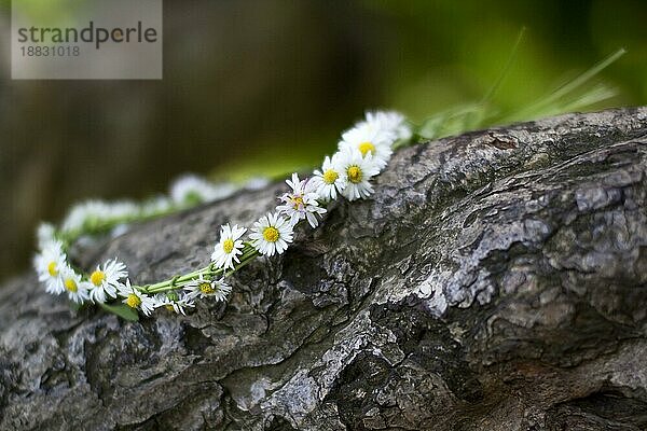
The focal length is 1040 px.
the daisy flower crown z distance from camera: 43.3 centimeters
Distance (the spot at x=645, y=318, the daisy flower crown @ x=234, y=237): 16.6 centimeters
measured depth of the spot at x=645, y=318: 38.5 centimeters
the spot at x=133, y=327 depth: 46.0 centimeters
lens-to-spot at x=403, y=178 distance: 45.1 centimeters
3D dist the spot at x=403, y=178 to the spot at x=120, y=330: 14.2 centimeters
